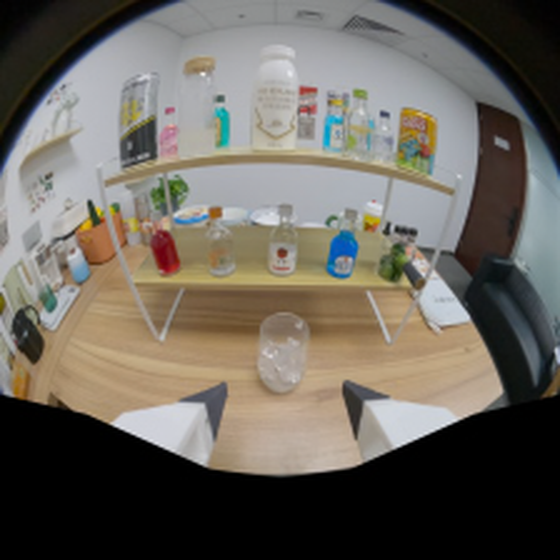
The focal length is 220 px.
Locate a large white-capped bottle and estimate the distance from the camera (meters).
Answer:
(276, 98), 0.165 meters

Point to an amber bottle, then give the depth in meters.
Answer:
(221, 243), 0.275 meters

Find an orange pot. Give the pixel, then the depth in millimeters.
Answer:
(96,236), 531 millimeters

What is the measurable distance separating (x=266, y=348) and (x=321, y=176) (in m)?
1.971

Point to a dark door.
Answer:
[498,188]

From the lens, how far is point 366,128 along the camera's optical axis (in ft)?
0.606

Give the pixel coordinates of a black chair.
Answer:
[518, 328]

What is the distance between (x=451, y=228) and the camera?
2.129 m

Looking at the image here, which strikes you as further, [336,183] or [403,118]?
[336,183]

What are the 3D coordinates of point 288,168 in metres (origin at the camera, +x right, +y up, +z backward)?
(0.079, 1.035, -1.815)

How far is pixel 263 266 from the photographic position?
33.2cm

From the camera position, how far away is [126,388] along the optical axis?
11.39 inches

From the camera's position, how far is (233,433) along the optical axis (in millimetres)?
263

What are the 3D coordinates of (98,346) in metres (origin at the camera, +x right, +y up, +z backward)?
(-0.413, -0.148, -0.348)

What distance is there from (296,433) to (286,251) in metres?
0.269

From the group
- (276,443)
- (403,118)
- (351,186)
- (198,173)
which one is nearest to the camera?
(403,118)

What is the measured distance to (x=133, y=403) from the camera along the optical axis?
0.887 ft

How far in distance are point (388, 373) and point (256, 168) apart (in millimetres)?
1938

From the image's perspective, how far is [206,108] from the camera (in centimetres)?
17.4

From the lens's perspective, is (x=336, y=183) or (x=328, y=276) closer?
(x=328, y=276)

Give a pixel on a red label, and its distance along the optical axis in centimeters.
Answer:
[283, 243], 27.9 centimeters

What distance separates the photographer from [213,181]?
185.5cm

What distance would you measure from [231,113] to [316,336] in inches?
77.32
